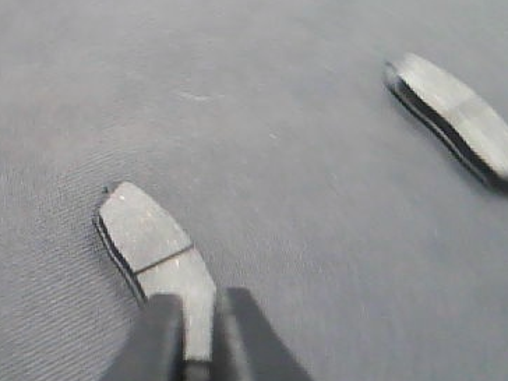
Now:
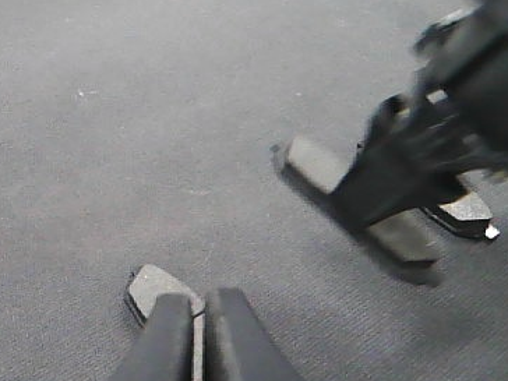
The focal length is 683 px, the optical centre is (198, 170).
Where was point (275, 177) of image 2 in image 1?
[287, 91]
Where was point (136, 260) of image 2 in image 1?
[111, 172]
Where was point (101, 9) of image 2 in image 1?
out of view
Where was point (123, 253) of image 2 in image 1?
[97, 161]
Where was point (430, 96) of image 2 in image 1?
moved
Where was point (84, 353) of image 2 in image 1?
[38, 282]
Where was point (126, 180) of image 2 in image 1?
[109, 70]
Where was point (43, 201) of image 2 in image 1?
[6, 82]
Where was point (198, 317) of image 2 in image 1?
[180, 255]
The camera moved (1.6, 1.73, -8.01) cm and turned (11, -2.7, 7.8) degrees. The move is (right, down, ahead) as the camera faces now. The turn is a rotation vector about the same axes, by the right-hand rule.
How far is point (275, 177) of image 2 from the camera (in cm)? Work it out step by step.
In image 1: (287, 91)
Lens distortion: small
Corrected for the turn = (287, 91) rotated by (-11, 2.7, -7.8) degrees = (317, 209)
Shift in x = 317 − 275 = 42 px
Pixels from centre = 317 − 198 = 119 px
Depth = (focal length × move right − pixels from centre × move ahead) ÷ shift = (683 × 1.6 − 119 × (-8.01)) ÷ 42 = (1092.8 − (-953.19)) ÷ 42 = 2045.99 ÷ 42 = 48.7 cm
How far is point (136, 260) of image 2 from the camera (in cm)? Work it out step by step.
In image 1: (111, 172)
Lens distortion: small
Corrected for the turn = (111, 172) rotated by (-11, 2.7, -7.8) degrees = (152, 314)
Shift in y = 314 − 260 = 54 px
Pixels from centre = 314 − 170 = 144 px
Depth = (focal length × move down − pixels from centre × move ahead) ÷ shift = (683 × 1.73 − 144 × (-8.01)) ÷ 54 = (1181.59 − (-1153.44)) ÷ 54 = 2335.03 ÷ 54 = 43.2 cm
